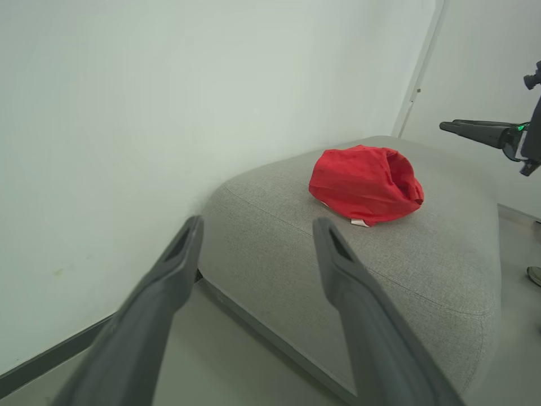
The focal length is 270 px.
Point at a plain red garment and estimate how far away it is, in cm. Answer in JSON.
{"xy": [363, 182], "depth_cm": 43.2}
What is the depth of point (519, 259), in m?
1.156
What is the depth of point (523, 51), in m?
1.124
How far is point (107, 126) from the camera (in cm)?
40.6
